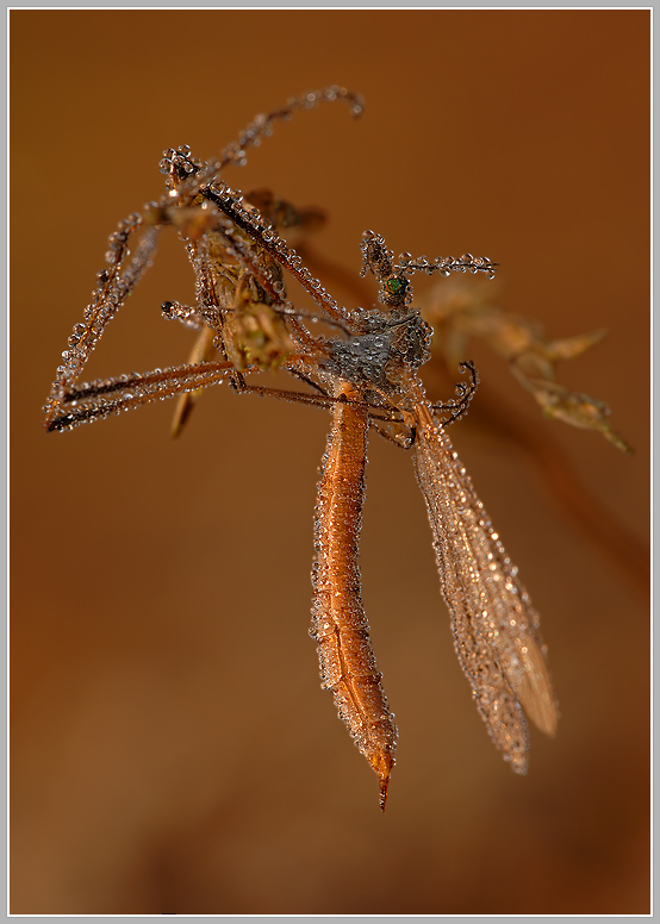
### How much distance separates the camera from the crane fly located at [354, 403]? Round it.
4 centimetres

### Estimate how far from the lens pixel [495, 650] is. Round it.
4 centimetres

### How far does pixel [366, 379] lie from the point of view of this shot? Round it.
4 centimetres

### The crane fly located at [354, 403] to pixel [495, 650], how far? Round it.
1 centimetre

### Depth reading at pixel [342, 400]? Round it.
4 centimetres

### what is distance of pixel [335, 557] to the camera
Round it.
3 centimetres

